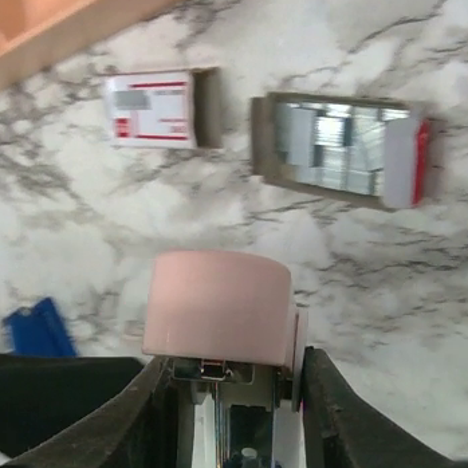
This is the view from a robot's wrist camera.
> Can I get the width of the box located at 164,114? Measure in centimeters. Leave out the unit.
3.5
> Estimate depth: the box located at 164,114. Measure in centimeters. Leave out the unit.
28.5
